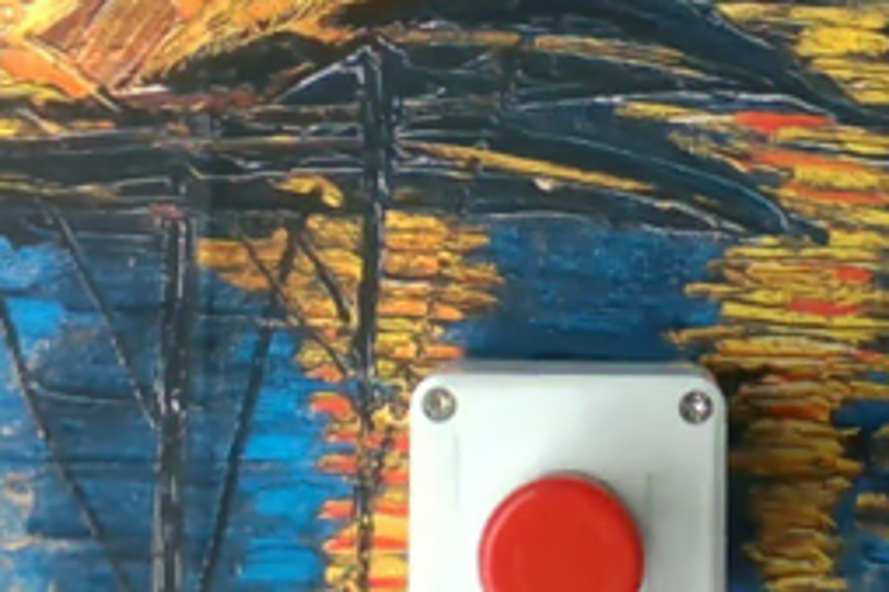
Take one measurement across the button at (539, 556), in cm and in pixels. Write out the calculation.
Real size ~ 3.2 cm
Endpoints: (477, 556), (642, 556)
Size in the image = 642 - 477 = 165 px
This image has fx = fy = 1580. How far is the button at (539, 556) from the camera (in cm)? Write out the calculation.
Distance = focal length * real size / size in the image = 1580 * 3.2 / 165 = 30.6 cm
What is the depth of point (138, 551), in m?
0.394
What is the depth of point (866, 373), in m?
0.389
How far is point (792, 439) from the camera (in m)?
0.390
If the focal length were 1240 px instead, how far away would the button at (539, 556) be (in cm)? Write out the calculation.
Distance = focal length * real size / size in the image = 1240 * 3.2 / 165 = 24.0 cm
